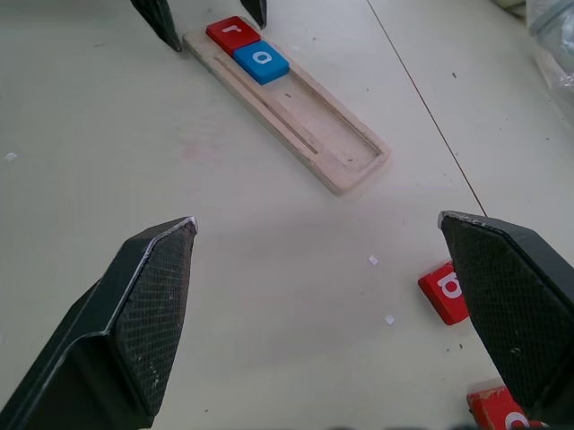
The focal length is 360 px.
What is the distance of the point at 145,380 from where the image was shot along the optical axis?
0.07 metres

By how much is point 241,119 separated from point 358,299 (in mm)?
135

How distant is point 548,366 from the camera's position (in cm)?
6.3

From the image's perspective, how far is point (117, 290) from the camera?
2.48 inches

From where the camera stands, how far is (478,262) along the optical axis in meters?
0.08

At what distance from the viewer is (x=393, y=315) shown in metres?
0.18

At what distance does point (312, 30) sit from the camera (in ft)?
0.97

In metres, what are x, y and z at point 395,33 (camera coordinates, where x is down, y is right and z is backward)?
(-0.164, 0.102, -0.318)

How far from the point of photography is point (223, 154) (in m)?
0.22

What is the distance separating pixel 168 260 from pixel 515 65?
0.38 m

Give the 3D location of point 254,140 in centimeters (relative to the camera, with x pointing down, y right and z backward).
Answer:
(-4.8, -1.8, -22.7)

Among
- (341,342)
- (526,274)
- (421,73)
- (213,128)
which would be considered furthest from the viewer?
(421,73)

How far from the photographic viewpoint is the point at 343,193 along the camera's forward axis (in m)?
0.22

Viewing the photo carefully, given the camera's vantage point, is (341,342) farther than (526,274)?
Yes

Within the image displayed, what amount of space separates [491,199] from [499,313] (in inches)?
7.50

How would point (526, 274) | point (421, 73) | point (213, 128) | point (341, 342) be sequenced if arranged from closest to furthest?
1. point (526, 274)
2. point (341, 342)
3. point (213, 128)
4. point (421, 73)

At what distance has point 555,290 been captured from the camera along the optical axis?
61 millimetres

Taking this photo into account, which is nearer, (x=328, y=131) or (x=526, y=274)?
(x=526, y=274)

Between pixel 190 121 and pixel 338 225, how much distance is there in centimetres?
11.4

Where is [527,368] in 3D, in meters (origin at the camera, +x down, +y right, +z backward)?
(0.030, 0.048, -0.068)

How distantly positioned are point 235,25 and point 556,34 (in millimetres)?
274

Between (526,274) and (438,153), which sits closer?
(526,274)

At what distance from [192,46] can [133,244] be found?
0.22 meters
